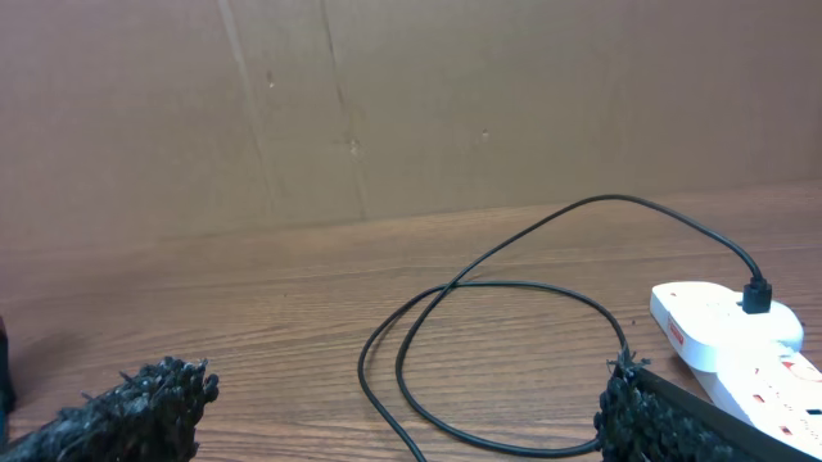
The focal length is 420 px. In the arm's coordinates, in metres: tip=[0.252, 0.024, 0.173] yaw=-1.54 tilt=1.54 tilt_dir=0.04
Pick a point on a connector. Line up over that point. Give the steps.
Connector: pixel (758, 294)
Spot straight below the gripper: below the picture
Gap right in the picture ≈ 0.209 m
Gap up in the picture ≈ 0.152 m
Picture right, in the arm's axes = (cos(yaw), sin(yaw)) = (cos(-1.54), sin(-1.54)) = (0.031, -1.000)
Picture up, in the arm's axes = (-sin(yaw), cos(yaw)) = (1.000, 0.031)
Move = gap right × picture right + gap up × picture up = 0.209 × (0.031, -1.000) + 0.152 × (1.000, 0.031) = (0.158, -0.204) m
Goal = tip + move = (0.252, 0.024) + (0.158, -0.204) = (0.410, -0.180) m
Distance to move = √(0.158² + (-0.204)²) = 0.258 m
Already lined up (within 0.02 m)? 0.258 ≥ 0.02, so no
